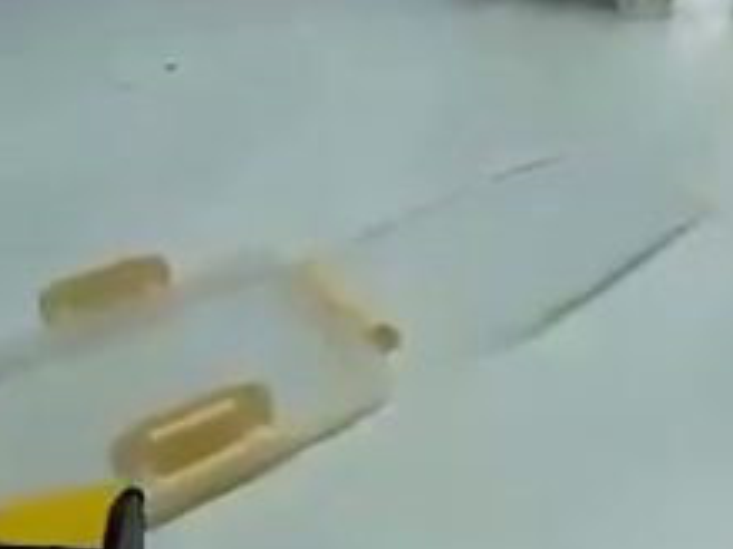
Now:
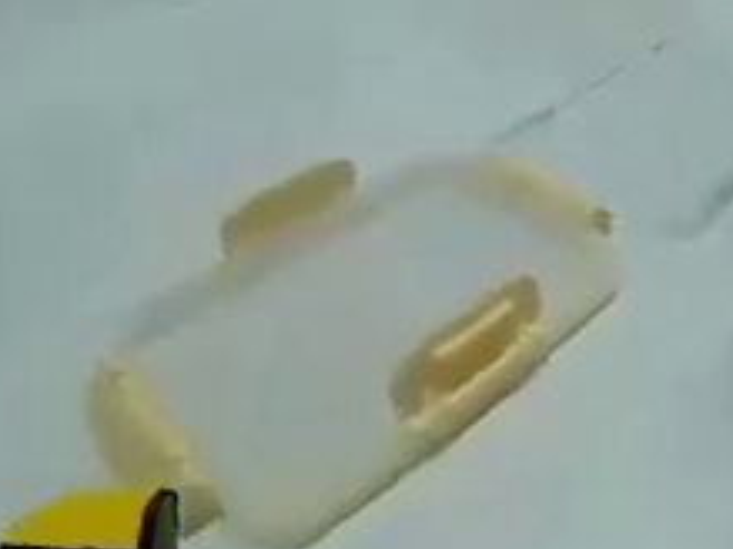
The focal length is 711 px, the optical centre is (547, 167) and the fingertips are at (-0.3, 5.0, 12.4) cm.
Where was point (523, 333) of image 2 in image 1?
[252, 432]
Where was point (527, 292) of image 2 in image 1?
[254, 397]
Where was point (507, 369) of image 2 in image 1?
[236, 461]
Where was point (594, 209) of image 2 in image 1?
[378, 325]
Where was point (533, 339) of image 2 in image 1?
[269, 439]
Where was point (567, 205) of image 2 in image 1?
[353, 319]
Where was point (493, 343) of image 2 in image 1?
[213, 436]
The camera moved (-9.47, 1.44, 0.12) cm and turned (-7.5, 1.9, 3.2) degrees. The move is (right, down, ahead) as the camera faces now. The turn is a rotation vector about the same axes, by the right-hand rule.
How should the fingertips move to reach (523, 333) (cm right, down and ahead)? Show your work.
In image 1: (252, 432)
Lens distortion: too large to triangulate
Depth ~ 22.4 cm
Right of the camera = (x - centre x) * depth / focal length = (523 - 547) * 22.4 / 711 = -0.8 cm
Down from the camera = (y - centre y) * depth / focal length = (333 - 167) * 22.4 / 711 = 5.2 cm
From the fingertips = (right, down, depth) - fingertips = (-0.8, 5.2, 22.4) - (-0.3, 5.0, 12.4) = (-0.5, 0.2, 10.0) cm
If I closed now, would that point be between the fingertips? no
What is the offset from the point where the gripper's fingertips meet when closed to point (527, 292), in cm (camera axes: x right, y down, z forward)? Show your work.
In image 1: (254, 397)
Lens distortion: too large to triangulate
Depth ~ 22.1 cm
Right of the camera = (x - centre x) * depth / focal length = (527 - 547) * 22.1 / 711 = -0.6 cm
Down from the camera = (y - centre y) * depth / focal length = (292 - 167) * 22.1 / 711 = 3.9 cm
From the fingertips = (right, down, depth) - fingertips = (-0.6, 3.9, 22.1) - (-0.3, 5.0, 12.4) = (-0.3, -1.1, 9.7) cm
If I closed now, would that point be between the fingertips? no
